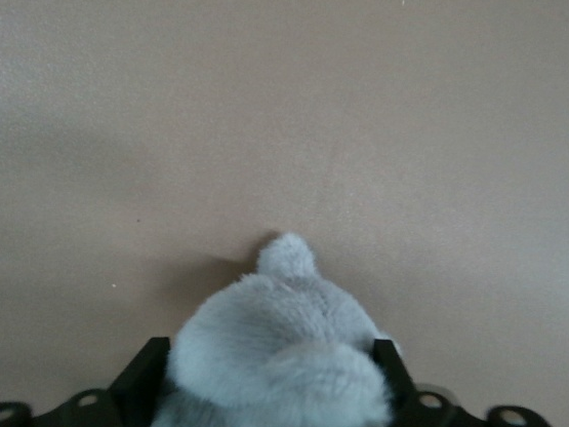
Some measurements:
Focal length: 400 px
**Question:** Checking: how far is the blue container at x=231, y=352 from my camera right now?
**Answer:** Not in view.

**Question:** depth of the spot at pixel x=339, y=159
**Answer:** 18.0 centimeters.

